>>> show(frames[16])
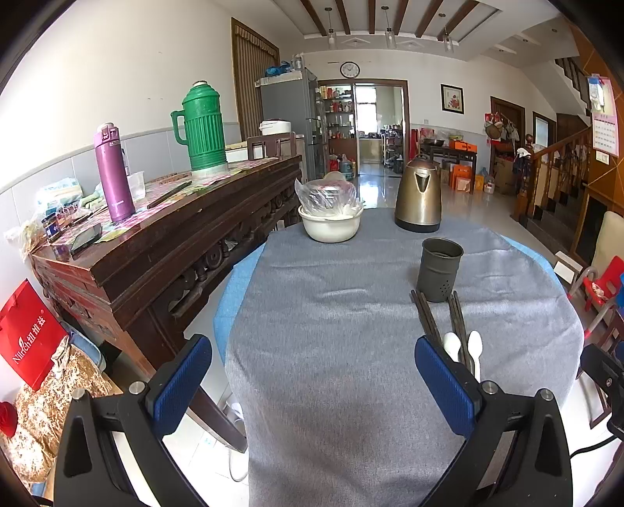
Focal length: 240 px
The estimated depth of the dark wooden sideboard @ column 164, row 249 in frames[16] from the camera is thirty-five centimetres.
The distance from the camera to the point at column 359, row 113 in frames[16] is three hundred ninety-six centimetres.
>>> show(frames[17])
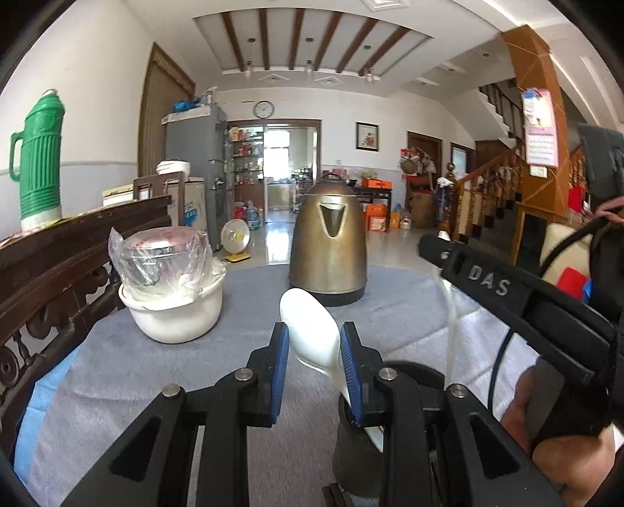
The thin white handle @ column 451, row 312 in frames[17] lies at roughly forty-two centimetres from the camera.
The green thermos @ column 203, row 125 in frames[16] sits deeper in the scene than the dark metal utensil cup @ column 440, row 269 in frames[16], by twenty centimetres.
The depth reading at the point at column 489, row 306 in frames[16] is thirty-six centimetres.
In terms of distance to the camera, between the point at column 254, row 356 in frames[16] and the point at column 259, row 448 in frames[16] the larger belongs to the point at column 254, row 356 in frames[16].
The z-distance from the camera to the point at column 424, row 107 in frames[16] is three hundred thirty-five centimetres.
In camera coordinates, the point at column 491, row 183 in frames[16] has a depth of three hundred thirty-one centimetres.
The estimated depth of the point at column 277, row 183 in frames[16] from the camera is eighty centimetres.
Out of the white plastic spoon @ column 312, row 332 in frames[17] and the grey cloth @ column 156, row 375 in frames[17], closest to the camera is the white plastic spoon.
